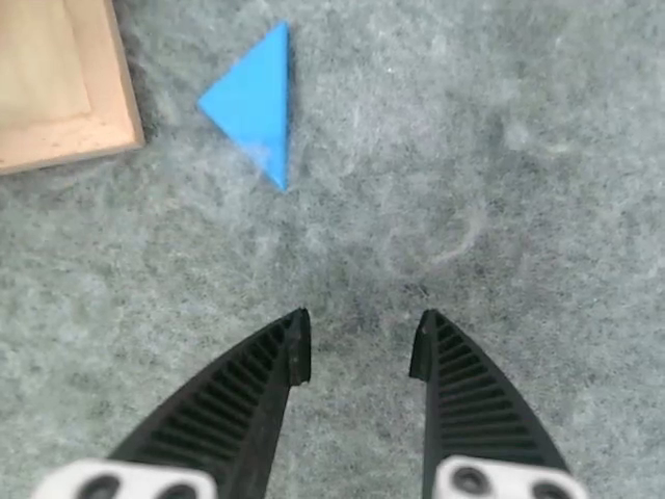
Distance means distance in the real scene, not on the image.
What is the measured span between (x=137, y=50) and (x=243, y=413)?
0.107 m

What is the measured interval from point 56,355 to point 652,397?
19.1 cm

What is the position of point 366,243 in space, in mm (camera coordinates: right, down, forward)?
(12, 0, 146)

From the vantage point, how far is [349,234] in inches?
5.72

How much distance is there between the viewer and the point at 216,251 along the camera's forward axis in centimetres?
14.2

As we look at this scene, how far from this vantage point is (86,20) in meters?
0.131

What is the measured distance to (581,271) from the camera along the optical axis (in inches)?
6.06

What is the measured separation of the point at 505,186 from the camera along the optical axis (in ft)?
0.491

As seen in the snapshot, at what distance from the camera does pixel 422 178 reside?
0.147 metres

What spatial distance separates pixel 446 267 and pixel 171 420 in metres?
0.094

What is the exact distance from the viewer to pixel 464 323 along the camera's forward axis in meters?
0.151

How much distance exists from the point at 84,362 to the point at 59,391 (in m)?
0.011

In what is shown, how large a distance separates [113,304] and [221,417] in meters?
0.068

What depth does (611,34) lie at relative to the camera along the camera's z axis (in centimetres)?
15.0

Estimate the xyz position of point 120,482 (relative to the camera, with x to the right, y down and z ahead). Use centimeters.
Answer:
(-3.1, 3.6, 7.1)

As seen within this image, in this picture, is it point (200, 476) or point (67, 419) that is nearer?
point (200, 476)

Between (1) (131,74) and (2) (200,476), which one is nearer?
(2) (200,476)

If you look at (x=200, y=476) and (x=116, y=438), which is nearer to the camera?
(x=200, y=476)

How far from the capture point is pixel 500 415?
94mm

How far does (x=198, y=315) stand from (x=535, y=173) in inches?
4.48

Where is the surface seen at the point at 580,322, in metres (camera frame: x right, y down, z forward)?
(0.082, 0.025, 0.155)
